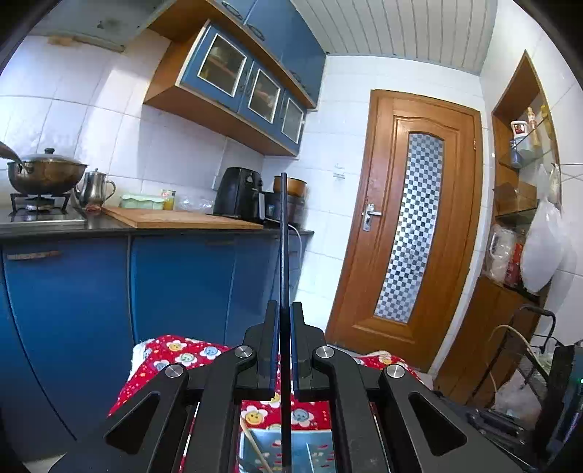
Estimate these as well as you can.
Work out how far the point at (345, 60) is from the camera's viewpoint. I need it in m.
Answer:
roughly 1.35 m
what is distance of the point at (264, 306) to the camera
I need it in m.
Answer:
roughly 1.27 m
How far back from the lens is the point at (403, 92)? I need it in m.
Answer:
roughly 1.19 m
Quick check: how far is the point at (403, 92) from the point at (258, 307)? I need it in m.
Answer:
roughly 1.80 m
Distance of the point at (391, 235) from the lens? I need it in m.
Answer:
roughly 1.34 m
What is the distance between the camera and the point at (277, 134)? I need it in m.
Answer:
roughly 1.29 m
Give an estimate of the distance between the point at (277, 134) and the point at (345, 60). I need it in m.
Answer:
roughly 1.03 m
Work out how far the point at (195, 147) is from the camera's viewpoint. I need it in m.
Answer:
roughly 1.14 m
